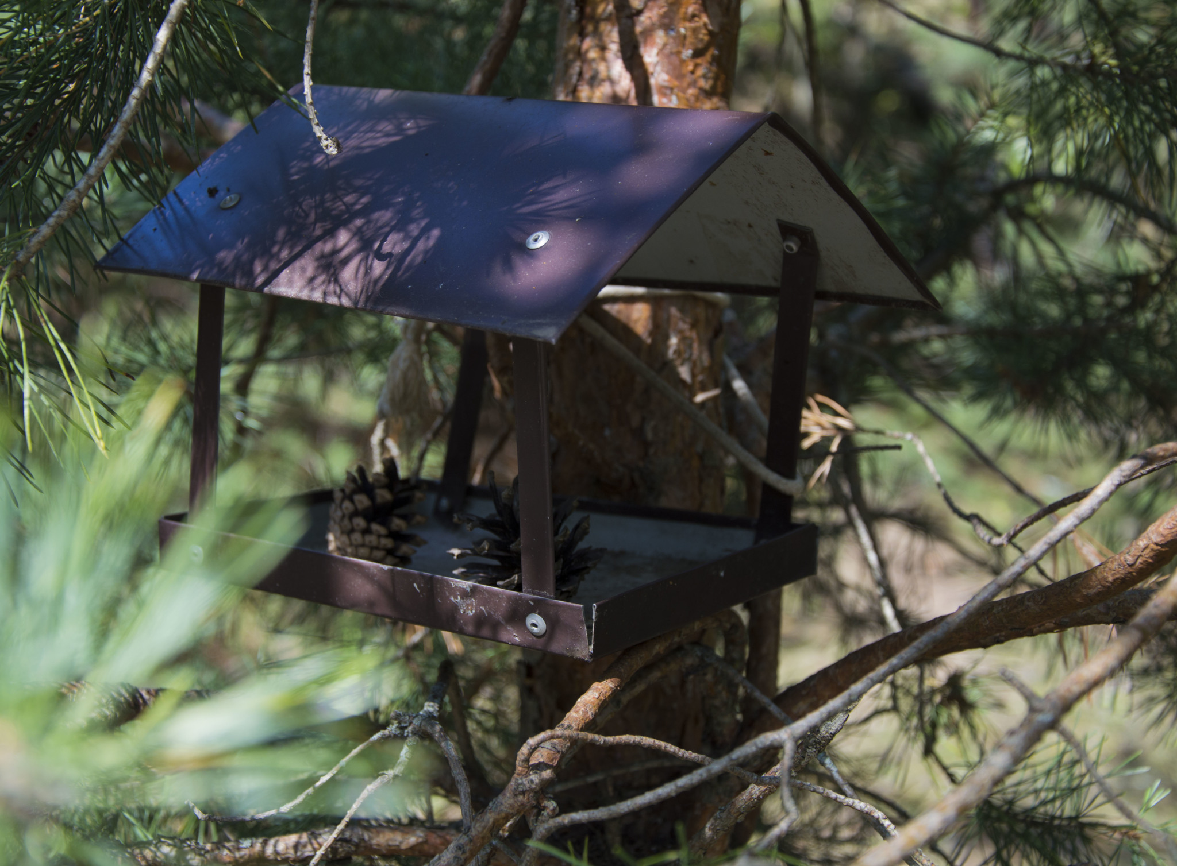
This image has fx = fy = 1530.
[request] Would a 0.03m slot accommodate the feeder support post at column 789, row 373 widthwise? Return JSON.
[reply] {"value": true}
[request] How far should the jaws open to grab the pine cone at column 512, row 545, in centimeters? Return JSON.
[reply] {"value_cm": 6.0}
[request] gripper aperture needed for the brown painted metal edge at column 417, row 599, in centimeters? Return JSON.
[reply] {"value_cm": 1.8}
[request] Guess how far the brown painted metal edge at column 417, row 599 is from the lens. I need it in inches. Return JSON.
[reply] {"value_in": 23.1}
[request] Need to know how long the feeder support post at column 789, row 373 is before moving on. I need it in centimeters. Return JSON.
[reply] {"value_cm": 13.2}
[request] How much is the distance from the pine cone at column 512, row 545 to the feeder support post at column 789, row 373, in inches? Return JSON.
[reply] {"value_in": 5.8}
